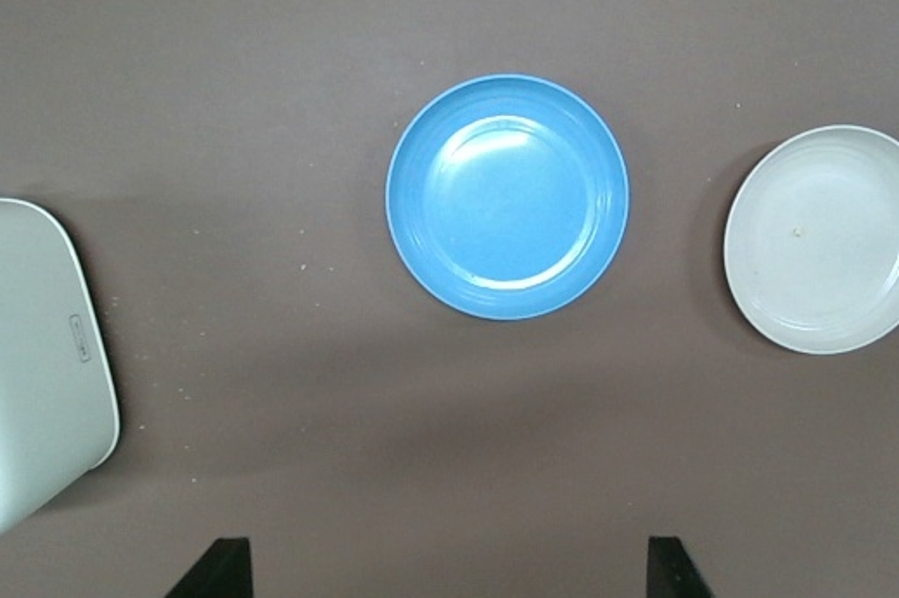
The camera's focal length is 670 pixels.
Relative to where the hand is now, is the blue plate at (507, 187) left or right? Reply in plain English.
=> Right, no doubt.
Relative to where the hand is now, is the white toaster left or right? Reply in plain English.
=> Left, no doubt.
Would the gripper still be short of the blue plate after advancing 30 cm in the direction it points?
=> Yes
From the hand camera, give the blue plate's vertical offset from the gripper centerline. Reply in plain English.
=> That's 11.9 cm up, gripper frame.
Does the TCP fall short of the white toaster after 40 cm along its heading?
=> No
